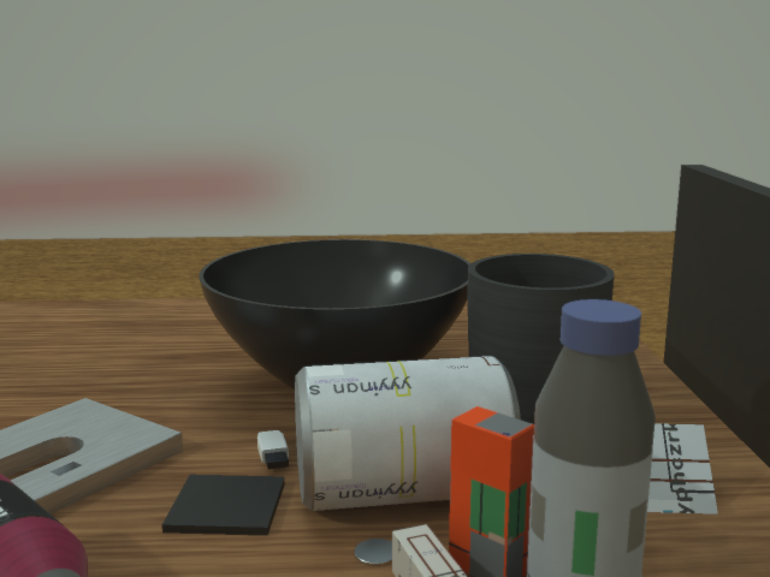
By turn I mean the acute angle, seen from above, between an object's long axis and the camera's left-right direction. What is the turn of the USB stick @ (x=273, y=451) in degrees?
Approximately 75 degrees
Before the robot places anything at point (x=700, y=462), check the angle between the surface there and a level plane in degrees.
Approximately 42 degrees
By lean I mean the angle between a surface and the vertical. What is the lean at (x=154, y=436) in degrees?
Approximately 89 degrees
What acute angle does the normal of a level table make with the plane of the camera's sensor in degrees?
Approximately 16 degrees
